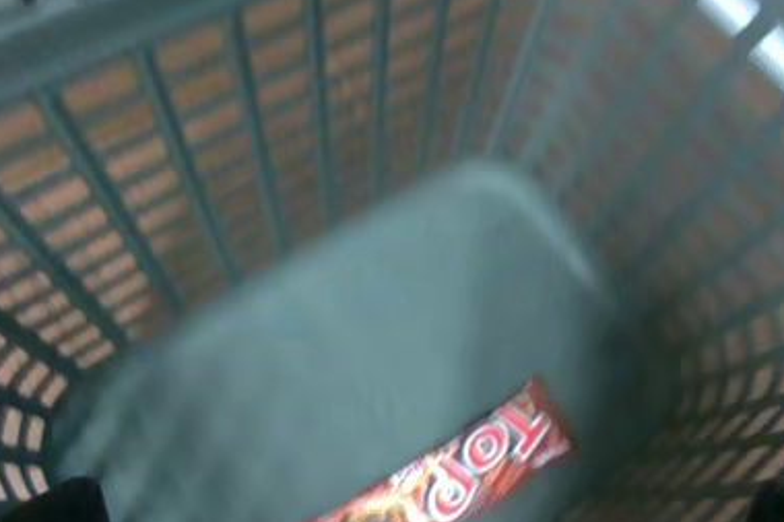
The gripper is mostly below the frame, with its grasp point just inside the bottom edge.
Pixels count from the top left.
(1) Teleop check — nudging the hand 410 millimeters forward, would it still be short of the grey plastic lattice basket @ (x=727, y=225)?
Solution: no
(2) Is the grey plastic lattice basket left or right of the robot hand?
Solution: right
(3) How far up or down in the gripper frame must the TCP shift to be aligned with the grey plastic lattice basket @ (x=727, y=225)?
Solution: down: 60 millimeters
